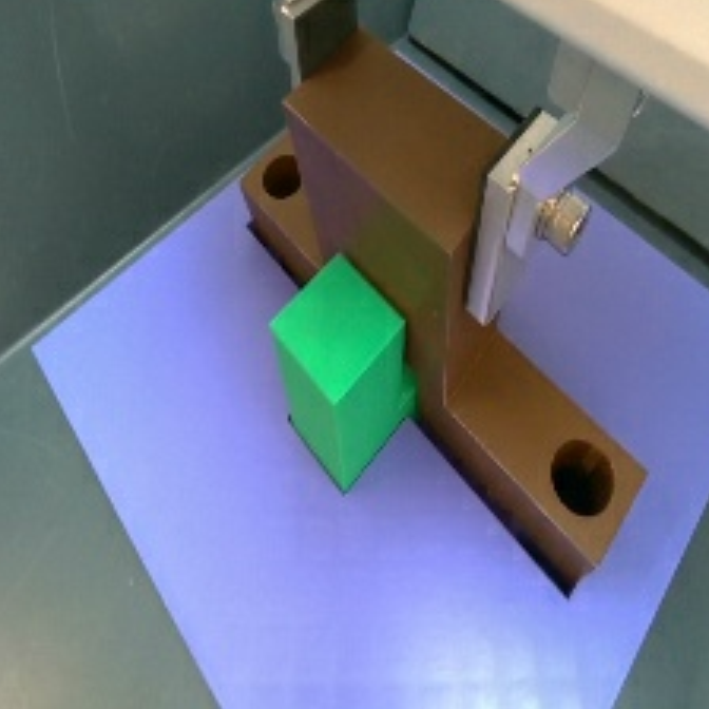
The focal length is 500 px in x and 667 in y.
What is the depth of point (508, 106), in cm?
35.8
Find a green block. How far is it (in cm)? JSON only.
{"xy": [349, 362], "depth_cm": 14.7}
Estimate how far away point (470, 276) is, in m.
0.132
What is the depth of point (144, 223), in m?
0.302
